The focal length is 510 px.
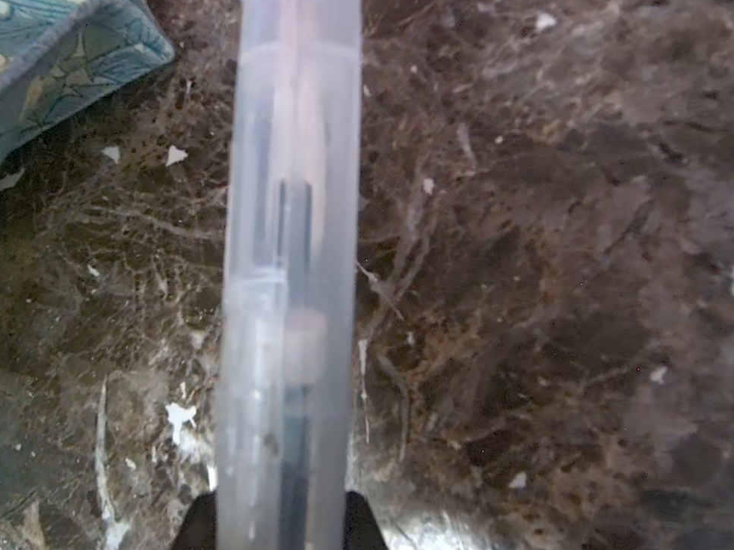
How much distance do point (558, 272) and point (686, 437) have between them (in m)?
0.039

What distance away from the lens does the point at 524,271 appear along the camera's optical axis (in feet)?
0.423

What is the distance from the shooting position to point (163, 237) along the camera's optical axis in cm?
15.8

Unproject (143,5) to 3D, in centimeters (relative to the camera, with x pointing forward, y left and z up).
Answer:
(14.4, 7.1, 8.0)

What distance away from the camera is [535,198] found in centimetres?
12.8

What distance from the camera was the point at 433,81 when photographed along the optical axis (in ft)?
0.438

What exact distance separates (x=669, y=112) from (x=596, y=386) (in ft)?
0.190

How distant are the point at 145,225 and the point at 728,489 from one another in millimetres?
160

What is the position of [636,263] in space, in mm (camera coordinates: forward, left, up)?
(124, -57, 3)

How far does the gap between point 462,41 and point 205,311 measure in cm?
10.2

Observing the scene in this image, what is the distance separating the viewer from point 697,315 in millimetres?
122

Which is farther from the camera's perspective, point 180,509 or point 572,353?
point 180,509

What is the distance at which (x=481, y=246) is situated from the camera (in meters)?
0.131

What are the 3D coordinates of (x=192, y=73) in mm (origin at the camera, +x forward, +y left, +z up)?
(155, 58, 62)

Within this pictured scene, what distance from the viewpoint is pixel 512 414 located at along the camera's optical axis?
0.427ft

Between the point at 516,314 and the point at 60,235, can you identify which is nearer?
the point at 516,314

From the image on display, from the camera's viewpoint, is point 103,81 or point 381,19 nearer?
point 381,19

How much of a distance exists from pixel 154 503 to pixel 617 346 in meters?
0.139

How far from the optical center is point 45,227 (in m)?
0.174

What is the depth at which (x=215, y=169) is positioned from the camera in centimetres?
15.3

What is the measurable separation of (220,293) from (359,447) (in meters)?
0.058
